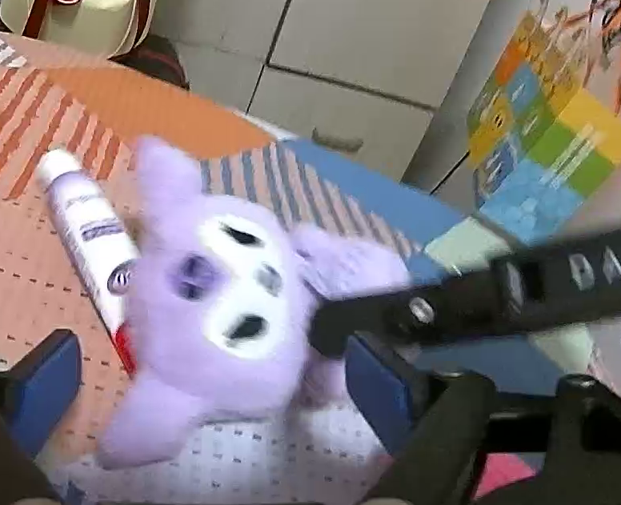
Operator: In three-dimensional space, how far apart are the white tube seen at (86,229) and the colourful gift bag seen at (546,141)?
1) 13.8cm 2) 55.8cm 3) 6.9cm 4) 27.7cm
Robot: 2) 55.8cm
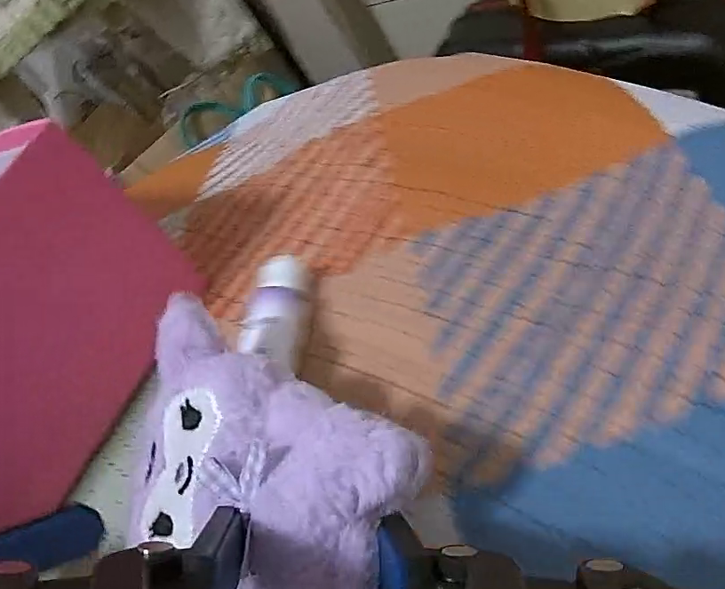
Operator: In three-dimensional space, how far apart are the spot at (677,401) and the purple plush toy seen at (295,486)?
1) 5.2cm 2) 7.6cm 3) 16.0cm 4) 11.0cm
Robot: 4) 11.0cm
